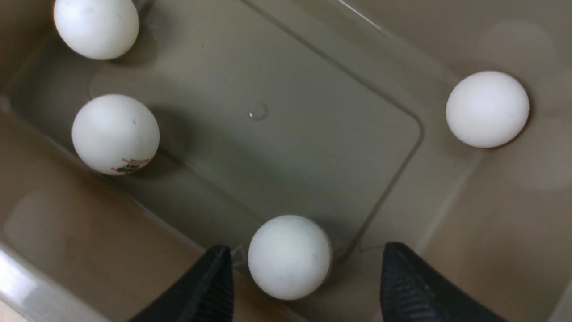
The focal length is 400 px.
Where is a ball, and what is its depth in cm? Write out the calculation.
Pixel: (487, 103)
Edge pixels: (487, 71), (487, 147)
Size in pixels = 147 − 71 = 76 px
Physical size ≈ 3.9 cm
Distance from the camera = focal length × physical size ÷ size in pixels = 400 × 3.9 ÷ 76 = 20.5 cm
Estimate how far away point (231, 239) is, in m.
0.22
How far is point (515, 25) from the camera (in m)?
0.19
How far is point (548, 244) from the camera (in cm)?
15.8
